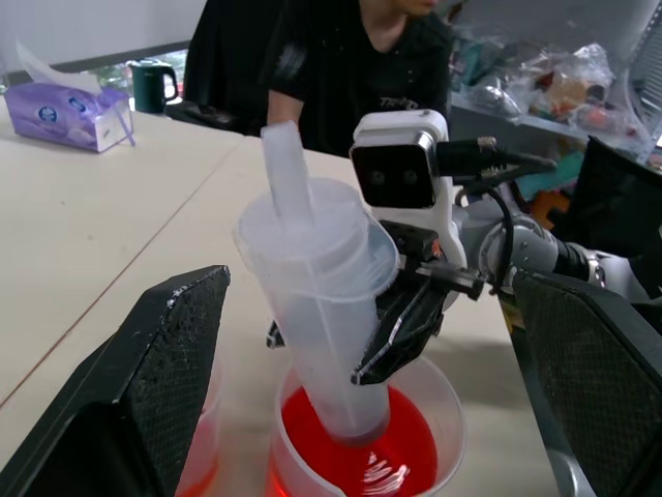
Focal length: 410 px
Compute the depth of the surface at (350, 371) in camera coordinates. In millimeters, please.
162

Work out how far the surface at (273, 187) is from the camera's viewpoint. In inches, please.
5.1

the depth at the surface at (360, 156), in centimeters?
21.6

